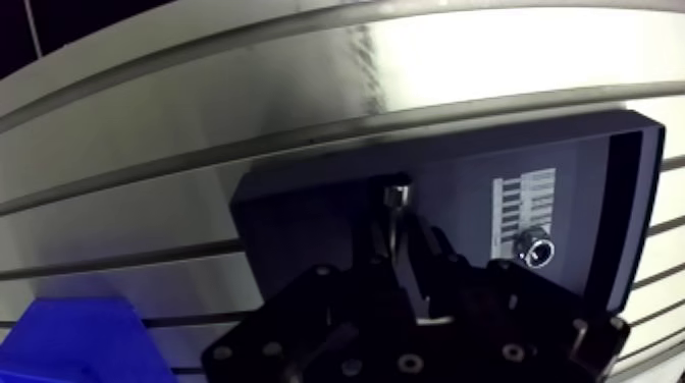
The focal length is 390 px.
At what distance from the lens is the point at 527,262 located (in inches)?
7.21

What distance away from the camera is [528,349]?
0.081m

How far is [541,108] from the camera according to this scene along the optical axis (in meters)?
0.167

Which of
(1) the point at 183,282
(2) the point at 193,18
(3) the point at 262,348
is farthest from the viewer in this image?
(1) the point at 183,282

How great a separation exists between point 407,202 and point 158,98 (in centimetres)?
12.1

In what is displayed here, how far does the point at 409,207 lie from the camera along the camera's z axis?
0.179 metres

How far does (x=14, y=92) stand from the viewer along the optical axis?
0.157 m

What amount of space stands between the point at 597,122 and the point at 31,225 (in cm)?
32.0

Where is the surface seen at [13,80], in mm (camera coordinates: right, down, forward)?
(-170, -62, 154)

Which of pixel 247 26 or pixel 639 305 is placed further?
pixel 639 305

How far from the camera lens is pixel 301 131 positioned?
6.86 inches

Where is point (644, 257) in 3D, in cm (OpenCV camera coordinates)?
(22.7, 4.4, 20.9)

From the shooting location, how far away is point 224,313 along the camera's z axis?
225 millimetres

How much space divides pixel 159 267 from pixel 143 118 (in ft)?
0.285

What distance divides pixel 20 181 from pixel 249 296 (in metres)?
0.157

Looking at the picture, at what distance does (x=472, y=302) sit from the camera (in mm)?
104

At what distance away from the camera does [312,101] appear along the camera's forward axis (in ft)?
0.542

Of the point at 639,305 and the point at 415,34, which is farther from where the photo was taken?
the point at 639,305

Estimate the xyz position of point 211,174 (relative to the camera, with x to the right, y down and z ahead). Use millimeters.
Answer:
(-55, -10, 181)

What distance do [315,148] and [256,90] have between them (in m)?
0.037

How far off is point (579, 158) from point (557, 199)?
25 millimetres

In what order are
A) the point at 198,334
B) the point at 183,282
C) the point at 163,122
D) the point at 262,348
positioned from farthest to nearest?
the point at 198,334, the point at 183,282, the point at 163,122, the point at 262,348
